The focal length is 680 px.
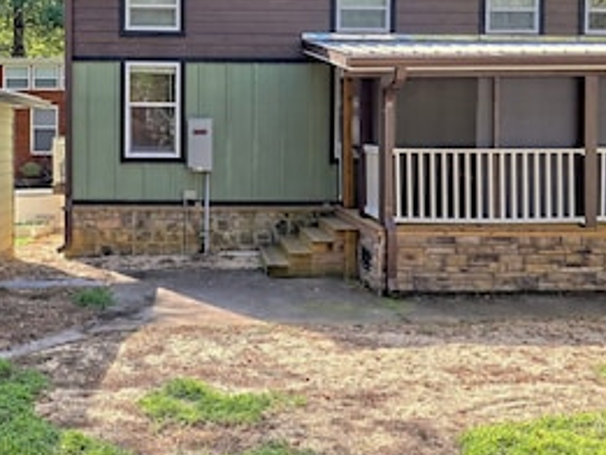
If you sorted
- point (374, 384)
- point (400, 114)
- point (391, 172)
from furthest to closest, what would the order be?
point (400, 114)
point (391, 172)
point (374, 384)

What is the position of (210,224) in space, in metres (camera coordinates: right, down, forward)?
(-1.43, -0.08, 10.27)

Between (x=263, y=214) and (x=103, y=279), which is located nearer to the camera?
(x=103, y=279)

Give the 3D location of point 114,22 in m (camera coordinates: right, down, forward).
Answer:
(-2.83, -3.09, 9.77)

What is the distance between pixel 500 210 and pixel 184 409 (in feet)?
17.4

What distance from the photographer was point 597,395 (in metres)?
5.14

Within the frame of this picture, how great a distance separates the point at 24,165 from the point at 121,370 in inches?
598

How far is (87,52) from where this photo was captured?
32.0 feet

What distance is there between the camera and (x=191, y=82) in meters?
10.1

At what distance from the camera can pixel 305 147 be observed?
10399 millimetres

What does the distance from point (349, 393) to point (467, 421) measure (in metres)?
0.84

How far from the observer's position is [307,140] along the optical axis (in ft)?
34.1

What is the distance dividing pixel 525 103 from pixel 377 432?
7.09 meters

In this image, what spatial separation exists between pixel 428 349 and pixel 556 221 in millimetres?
3290

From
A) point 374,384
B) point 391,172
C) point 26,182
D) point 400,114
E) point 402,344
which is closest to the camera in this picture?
point 374,384

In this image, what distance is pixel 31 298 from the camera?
7.63 m

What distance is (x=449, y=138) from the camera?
10.1m

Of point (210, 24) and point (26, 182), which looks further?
point (26, 182)

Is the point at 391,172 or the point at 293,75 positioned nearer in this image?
the point at 391,172

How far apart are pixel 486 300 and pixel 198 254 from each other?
4204 millimetres

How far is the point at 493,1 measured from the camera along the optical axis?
35.8 ft

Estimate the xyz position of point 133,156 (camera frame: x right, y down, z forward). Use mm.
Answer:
(-2585, -1085, 10092)

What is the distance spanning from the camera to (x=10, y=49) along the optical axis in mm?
20598
